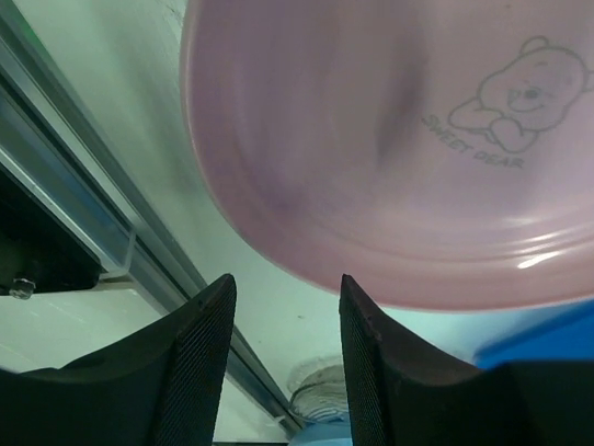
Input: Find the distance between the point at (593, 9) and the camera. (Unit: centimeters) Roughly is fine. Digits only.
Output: 11
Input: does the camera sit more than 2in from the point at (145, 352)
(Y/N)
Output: Y
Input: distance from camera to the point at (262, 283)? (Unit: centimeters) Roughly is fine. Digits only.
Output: 24
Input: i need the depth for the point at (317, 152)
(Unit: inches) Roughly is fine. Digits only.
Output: 6
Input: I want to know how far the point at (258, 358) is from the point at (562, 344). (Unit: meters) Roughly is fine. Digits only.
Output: 0.21
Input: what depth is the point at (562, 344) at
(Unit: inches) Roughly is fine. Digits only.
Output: 10
